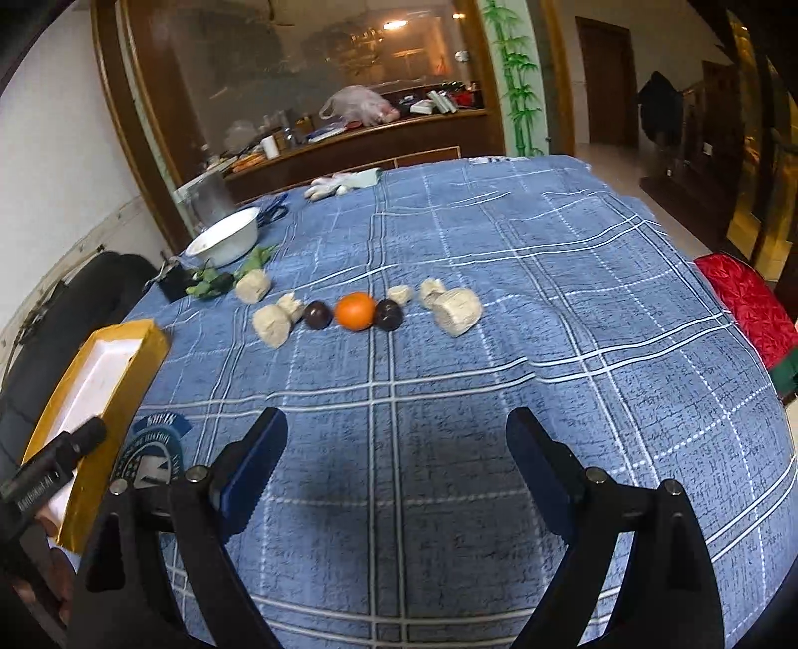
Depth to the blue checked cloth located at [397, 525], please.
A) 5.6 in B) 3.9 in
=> A)
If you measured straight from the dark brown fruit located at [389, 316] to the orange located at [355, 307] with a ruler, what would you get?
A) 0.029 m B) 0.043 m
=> A)
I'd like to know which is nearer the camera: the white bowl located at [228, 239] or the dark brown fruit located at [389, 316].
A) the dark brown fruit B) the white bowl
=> A)
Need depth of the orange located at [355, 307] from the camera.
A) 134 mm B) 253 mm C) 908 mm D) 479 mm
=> B)
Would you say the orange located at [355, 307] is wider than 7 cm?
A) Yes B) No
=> B)
